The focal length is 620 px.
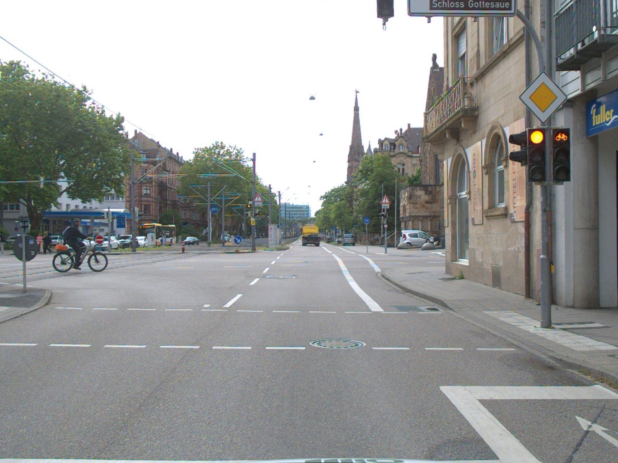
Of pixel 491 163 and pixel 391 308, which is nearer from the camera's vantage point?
pixel 391 308

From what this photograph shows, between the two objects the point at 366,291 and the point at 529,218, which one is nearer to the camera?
the point at 529,218

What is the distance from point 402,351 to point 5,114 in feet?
224

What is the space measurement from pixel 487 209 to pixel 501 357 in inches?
375

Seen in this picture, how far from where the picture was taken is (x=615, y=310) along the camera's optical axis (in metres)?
11.6

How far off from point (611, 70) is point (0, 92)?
2750 inches

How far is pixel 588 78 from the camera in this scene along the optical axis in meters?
11.3

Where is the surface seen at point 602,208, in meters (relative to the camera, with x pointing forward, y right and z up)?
(12.17, 5.79, 0.44)

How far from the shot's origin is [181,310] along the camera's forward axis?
12.1 metres

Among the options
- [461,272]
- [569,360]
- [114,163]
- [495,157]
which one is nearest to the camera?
[569,360]

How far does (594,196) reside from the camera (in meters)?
12.0

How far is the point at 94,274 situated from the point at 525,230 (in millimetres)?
14584

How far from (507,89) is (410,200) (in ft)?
188

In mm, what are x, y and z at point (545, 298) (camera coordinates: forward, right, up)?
(12723, 4862, -1317)

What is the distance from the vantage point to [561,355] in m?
7.61

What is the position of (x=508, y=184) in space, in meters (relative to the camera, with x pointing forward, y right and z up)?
(15.09, 4.85, 1.09)

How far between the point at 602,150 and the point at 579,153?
0.51 meters

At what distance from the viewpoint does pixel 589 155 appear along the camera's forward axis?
1203 centimetres

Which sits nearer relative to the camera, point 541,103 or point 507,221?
point 541,103

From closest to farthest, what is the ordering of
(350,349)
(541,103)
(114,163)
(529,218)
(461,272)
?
(350,349), (541,103), (529,218), (461,272), (114,163)

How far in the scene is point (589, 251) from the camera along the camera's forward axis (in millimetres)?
12001

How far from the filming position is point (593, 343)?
8.33 m

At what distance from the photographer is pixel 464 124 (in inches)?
702
